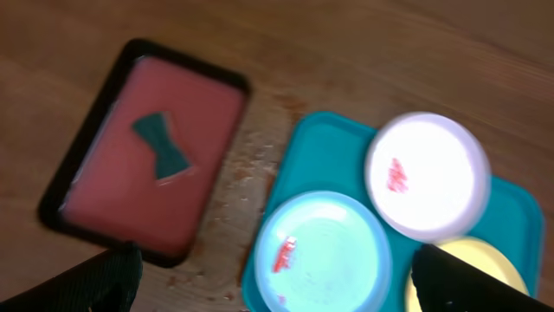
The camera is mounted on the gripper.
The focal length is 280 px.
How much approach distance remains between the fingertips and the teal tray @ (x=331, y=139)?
About 32.7 centimeters

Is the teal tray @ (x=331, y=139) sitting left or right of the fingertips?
Right

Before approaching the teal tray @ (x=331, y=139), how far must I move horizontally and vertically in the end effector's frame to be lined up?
8.2 centimeters right, 9.3 centimeters down

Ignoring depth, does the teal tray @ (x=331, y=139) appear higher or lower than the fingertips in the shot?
Higher

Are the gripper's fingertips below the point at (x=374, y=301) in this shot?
No

